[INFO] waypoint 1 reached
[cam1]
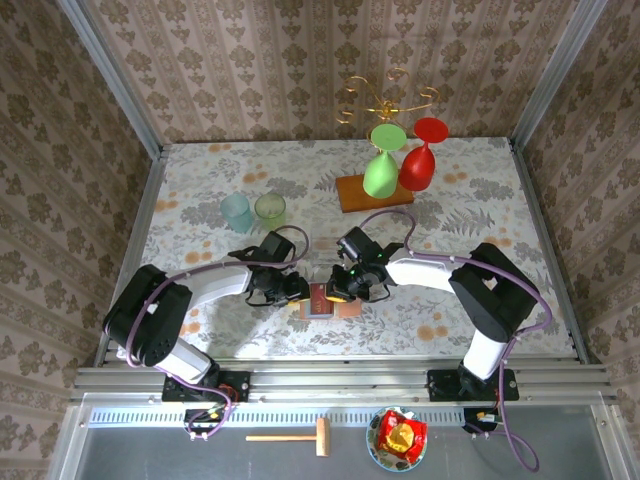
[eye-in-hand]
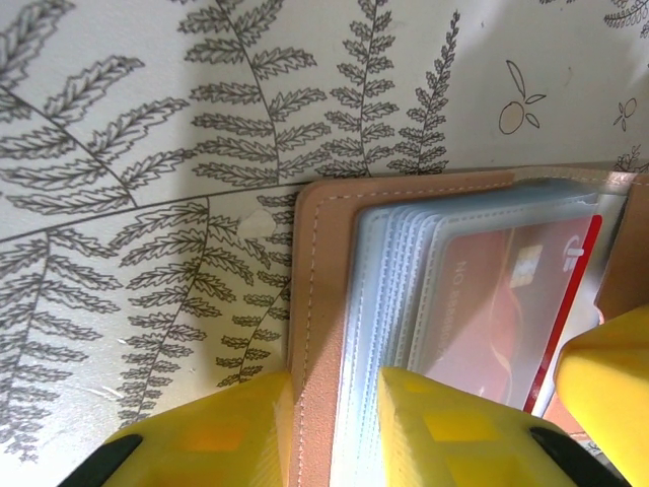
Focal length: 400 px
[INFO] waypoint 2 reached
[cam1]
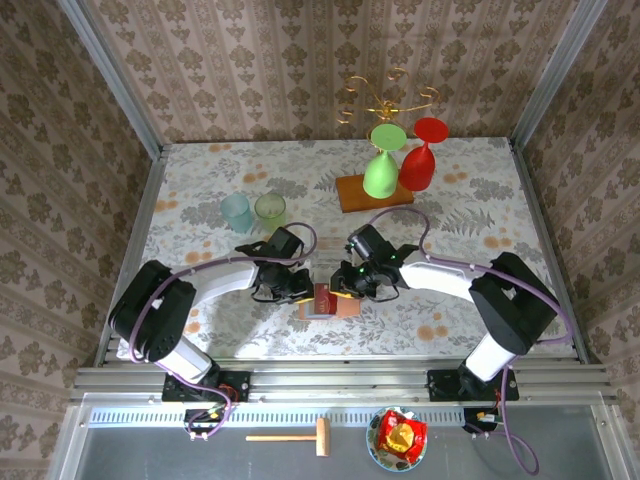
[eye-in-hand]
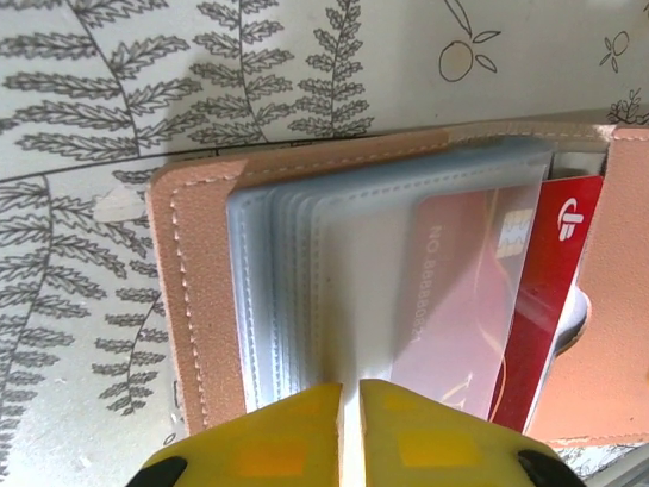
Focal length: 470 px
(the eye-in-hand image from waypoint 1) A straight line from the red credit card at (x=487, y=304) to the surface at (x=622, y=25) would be 8.2 cm long.
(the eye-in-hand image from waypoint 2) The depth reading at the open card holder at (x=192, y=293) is 8.0 cm.
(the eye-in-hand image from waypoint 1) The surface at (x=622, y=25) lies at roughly 10.2 cm from the camera.
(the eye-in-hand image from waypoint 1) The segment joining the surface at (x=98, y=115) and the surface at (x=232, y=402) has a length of 5.4 cm.
